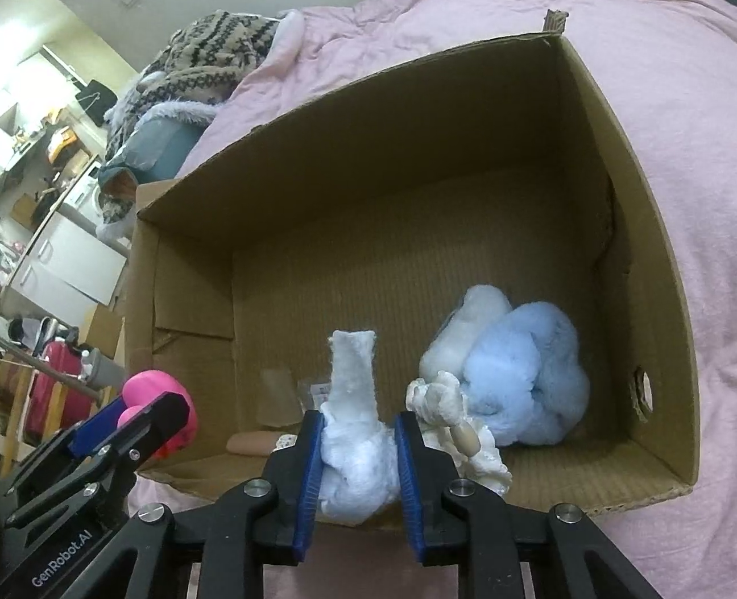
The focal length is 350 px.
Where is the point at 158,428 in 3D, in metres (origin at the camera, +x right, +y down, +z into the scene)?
(-0.094, 0.055, 0.127)

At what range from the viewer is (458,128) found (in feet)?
0.568

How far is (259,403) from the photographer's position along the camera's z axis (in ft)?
0.830

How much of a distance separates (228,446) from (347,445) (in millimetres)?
185

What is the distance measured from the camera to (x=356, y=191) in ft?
0.764

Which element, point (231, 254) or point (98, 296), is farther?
point (98, 296)

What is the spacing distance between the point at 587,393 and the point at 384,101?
0.174m

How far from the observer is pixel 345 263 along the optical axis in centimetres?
24.5

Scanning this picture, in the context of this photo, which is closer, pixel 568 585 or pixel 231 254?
pixel 568 585

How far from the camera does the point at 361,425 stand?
0.107 meters

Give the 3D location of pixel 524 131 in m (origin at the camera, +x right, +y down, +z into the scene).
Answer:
(0.089, -0.099, 0.171)

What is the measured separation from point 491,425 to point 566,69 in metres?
0.158

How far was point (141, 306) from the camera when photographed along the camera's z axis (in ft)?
0.671

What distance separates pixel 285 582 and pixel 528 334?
0.217 m

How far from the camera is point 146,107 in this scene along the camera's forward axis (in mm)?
507

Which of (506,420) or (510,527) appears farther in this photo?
(506,420)

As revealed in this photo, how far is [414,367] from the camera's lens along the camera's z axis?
0.680 feet

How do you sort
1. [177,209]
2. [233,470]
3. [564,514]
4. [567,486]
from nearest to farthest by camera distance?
1. [564,514]
2. [567,486]
3. [233,470]
4. [177,209]

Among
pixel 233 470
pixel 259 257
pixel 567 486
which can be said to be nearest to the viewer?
pixel 567 486

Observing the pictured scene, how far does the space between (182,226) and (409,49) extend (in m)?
0.713

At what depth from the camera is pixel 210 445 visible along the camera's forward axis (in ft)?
0.750

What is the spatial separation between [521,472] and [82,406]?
67.97 inches

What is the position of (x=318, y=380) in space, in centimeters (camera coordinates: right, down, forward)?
(-3.4, 5.5, 23.4)
